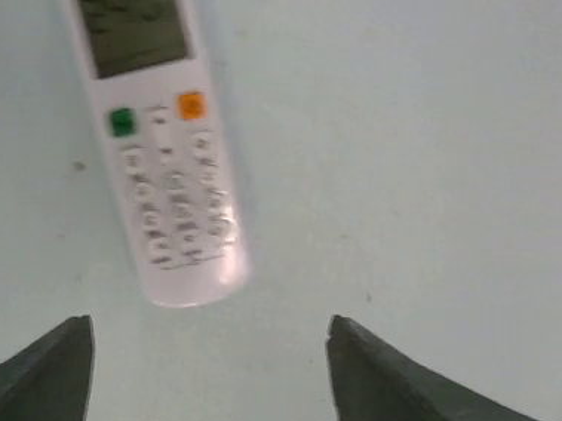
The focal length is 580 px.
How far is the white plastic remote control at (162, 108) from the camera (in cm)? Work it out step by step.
Actual size ≈ 5.1 cm
Endpoints: (95, 127), (214, 94)
Size in pixels = sqrt((214 - 95)^2 + (127 - 94)^2) = 123 px
Distance = focal length * actual size / size in pixels = 580 * 5.1 / 123 = 24.0 cm
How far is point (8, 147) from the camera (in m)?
0.231
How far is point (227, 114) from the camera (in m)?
0.248
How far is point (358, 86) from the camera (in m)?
0.256
